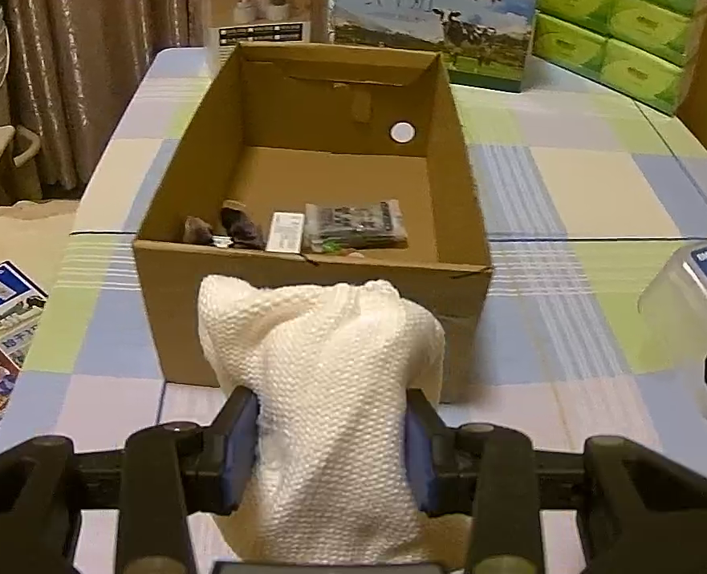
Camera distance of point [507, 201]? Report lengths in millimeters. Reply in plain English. Point [507, 201] is at a depth of 619 mm.
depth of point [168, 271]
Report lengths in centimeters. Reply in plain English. The depth of point [168, 271] is 34.5 cm.
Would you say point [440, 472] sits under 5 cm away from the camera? no
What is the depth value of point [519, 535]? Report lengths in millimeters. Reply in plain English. Looking through the camera, point [519, 535] is about 70 mm away.
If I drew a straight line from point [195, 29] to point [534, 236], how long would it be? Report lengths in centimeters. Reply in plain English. A string stretched from point [195, 29] to point [534, 236] would measure 138.9 cm.
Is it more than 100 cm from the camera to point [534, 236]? no
